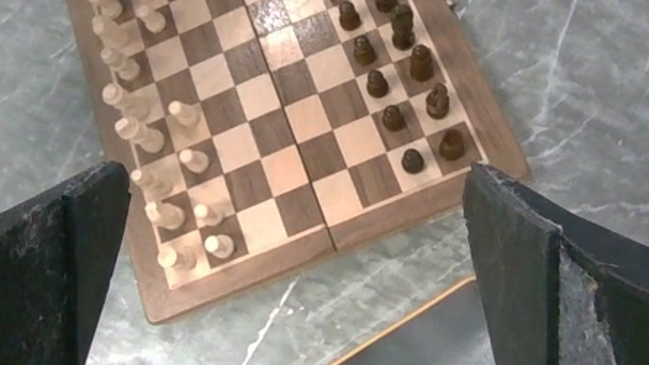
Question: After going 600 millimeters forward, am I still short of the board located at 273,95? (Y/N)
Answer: N.

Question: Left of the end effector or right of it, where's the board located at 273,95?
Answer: Left.

